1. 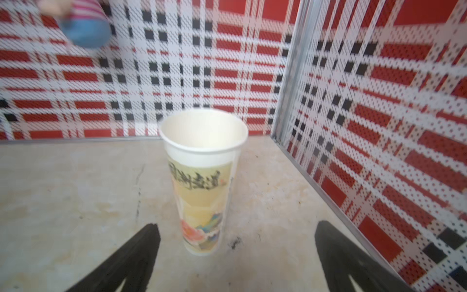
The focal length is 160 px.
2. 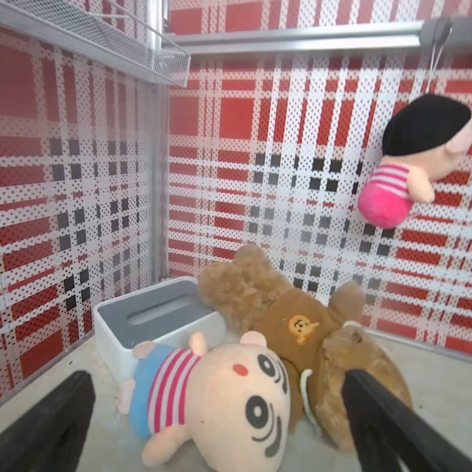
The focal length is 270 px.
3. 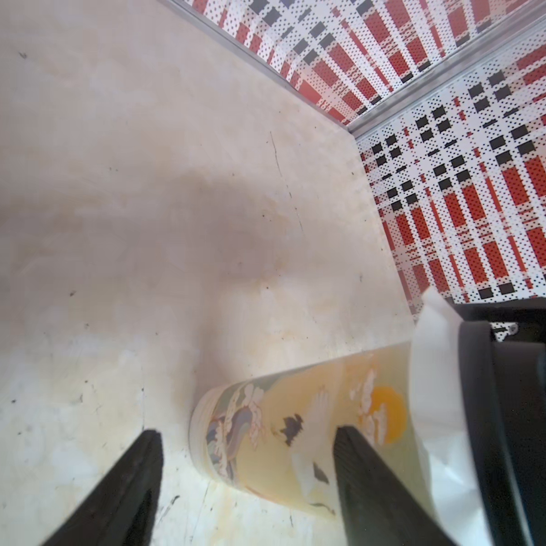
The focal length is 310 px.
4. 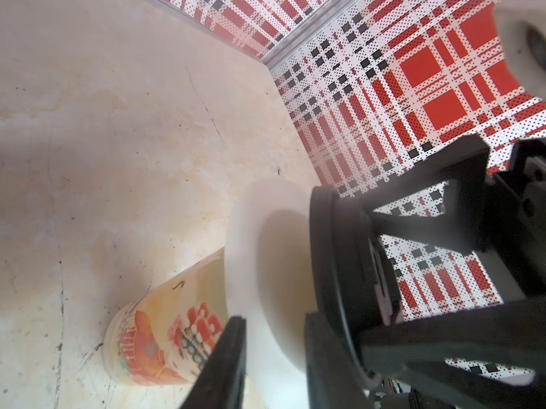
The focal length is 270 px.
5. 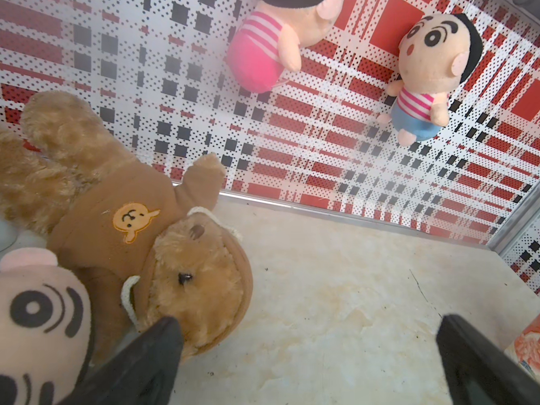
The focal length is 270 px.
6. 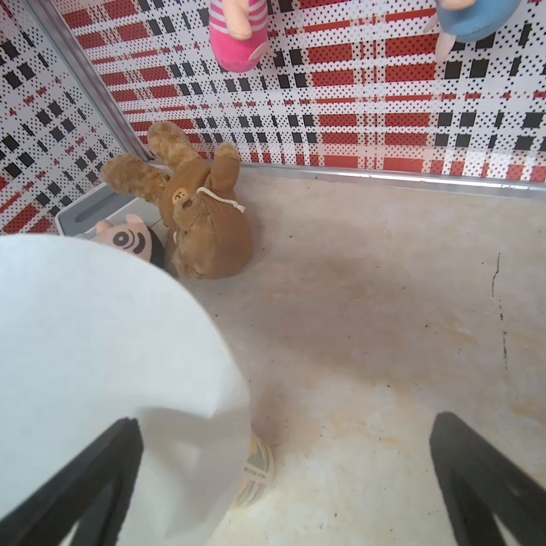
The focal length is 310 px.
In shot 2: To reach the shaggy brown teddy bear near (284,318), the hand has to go right.
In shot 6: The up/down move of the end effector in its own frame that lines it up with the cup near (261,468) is 7.0 in down.
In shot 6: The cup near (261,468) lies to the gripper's left.
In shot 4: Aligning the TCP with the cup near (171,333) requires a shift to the left.
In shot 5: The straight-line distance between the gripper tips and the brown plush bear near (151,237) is 8.8 in.
